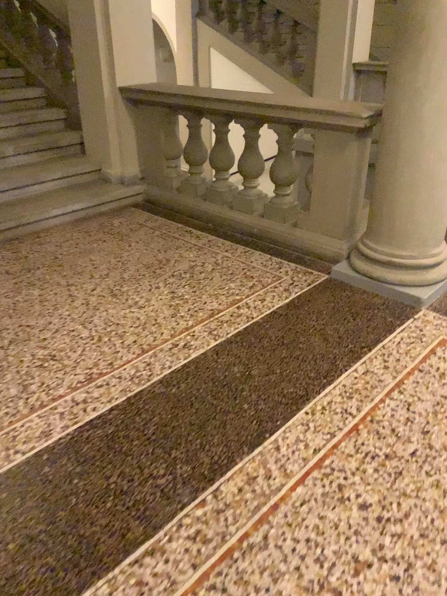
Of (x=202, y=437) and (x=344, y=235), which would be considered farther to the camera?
(x=344, y=235)

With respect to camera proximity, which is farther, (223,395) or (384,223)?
(384,223)

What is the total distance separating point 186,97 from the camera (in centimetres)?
331

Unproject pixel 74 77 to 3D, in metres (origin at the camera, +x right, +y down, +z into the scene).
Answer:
(-1.16, -1.69, 3.90)

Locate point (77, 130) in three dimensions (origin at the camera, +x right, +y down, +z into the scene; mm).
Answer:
(-1282, -1418, 4371)

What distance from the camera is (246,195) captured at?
3.38 meters

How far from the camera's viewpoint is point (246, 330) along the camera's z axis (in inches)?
92.1

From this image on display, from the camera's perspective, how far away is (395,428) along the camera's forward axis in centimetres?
177

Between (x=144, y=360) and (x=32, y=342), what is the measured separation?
547 mm

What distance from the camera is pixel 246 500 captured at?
1502 mm

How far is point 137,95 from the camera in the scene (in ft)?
11.6

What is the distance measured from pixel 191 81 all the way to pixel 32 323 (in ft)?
6.76

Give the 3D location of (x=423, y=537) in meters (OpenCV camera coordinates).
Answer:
(0.56, 0.69, 1.39)

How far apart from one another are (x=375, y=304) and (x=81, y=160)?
272 centimetres

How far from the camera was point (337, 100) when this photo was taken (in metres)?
2.57

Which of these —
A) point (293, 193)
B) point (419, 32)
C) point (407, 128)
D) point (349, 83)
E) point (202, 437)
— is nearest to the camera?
point (202, 437)

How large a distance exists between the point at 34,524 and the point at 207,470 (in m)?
0.53

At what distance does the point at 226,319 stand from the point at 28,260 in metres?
1.41

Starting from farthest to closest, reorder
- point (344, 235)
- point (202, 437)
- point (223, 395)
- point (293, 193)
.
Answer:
point (293, 193) → point (344, 235) → point (223, 395) → point (202, 437)

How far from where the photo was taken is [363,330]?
7.69 ft

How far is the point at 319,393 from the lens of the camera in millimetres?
1945

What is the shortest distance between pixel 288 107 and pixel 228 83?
764 millimetres

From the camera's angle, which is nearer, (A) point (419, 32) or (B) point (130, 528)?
(B) point (130, 528)
